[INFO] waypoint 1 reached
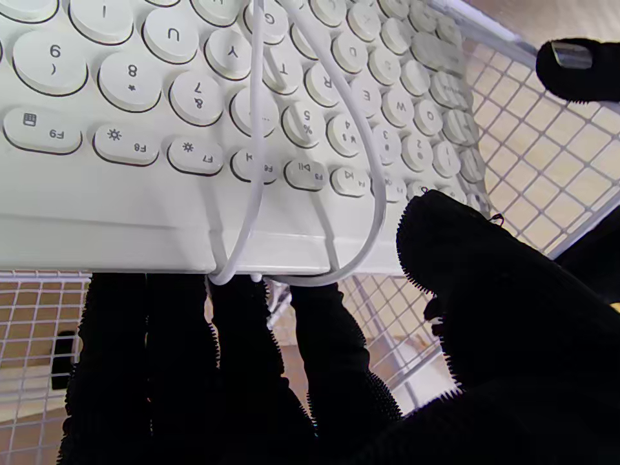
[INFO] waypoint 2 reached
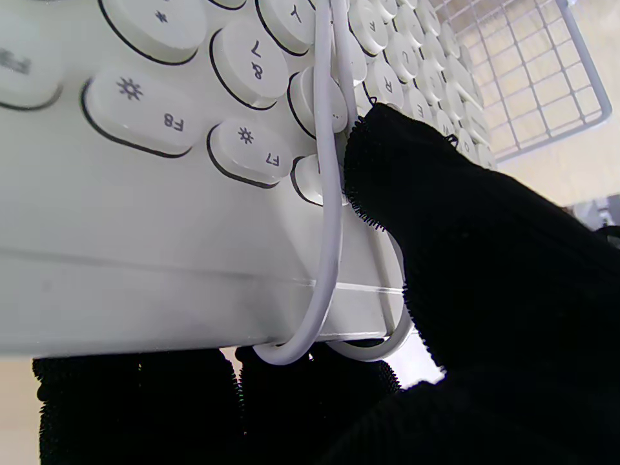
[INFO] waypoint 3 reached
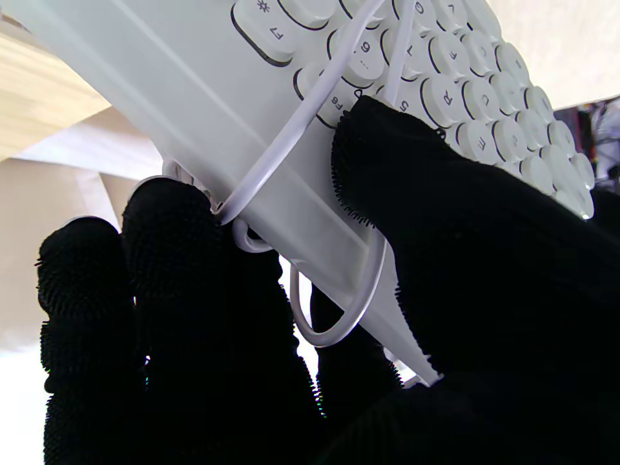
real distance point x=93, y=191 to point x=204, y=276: 18.2 inches
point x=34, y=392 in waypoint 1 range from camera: 13.9 inches
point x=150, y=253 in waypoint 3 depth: 2.9 inches
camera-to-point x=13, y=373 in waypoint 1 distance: 13.5 inches
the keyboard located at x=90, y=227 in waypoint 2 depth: 2.5 inches
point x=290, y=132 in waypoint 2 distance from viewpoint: 4.0 inches
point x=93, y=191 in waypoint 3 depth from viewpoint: 17.8 inches
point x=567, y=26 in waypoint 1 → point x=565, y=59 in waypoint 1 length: 6.7 inches
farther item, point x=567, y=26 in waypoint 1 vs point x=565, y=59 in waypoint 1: Point x=567, y=26 in waypoint 1
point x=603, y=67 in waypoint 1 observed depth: 5.2 inches
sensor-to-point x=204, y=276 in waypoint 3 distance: 3.1 inches
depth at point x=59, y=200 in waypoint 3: 16.1 inches
